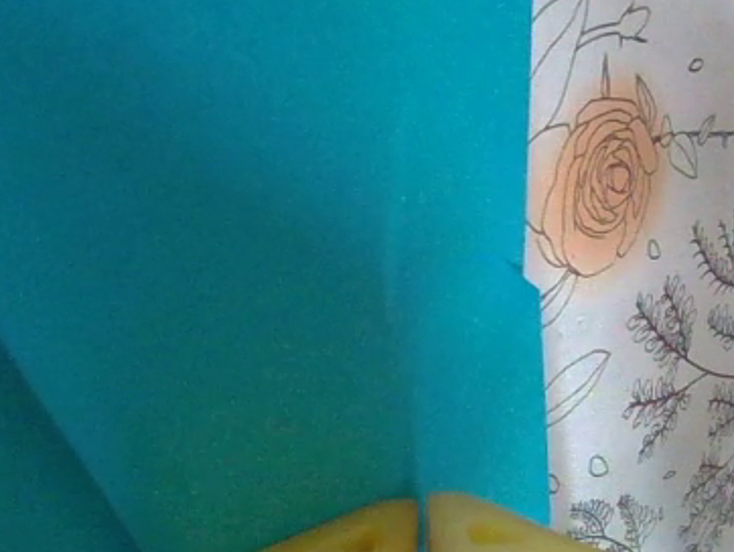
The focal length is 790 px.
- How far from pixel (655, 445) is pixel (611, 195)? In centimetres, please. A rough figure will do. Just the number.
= 6
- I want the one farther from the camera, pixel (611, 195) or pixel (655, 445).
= pixel (655, 445)
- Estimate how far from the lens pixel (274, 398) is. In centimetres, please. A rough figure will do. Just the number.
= 8
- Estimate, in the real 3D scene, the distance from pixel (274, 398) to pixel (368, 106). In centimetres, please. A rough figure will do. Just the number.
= 3
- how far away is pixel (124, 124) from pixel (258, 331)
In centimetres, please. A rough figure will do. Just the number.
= 2
